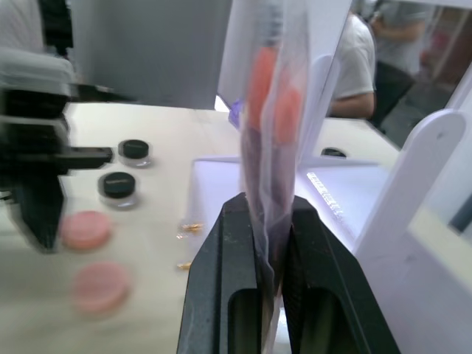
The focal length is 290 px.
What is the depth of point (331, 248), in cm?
6.5
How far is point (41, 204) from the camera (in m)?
0.210
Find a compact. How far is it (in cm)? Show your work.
Pixel: (133, 151)
Edge pixels: (119, 153), (148, 153)
Apparent span = 148 - 119 = 29 px
True span ~ 4.9 cm
Distance = focal length * true span / apparent span = 290 * 4.9 / 29 = 49.0 cm
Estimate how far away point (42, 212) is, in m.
0.210
